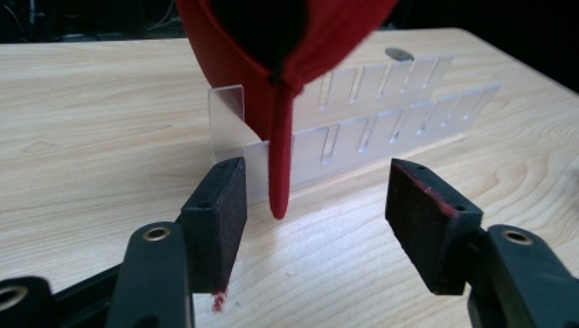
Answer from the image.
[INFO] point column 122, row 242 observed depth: 22.9 cm.
